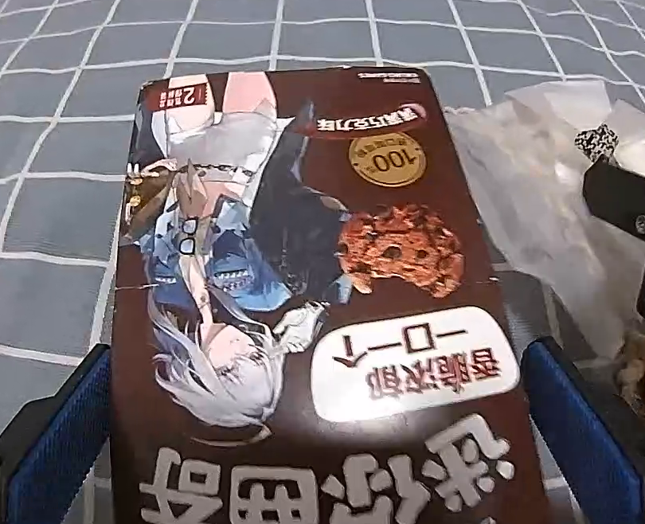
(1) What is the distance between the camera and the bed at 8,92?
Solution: 16.1 cm
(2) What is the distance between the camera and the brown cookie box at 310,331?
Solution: 9.4 cm
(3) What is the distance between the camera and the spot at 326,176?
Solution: 11.0 cm
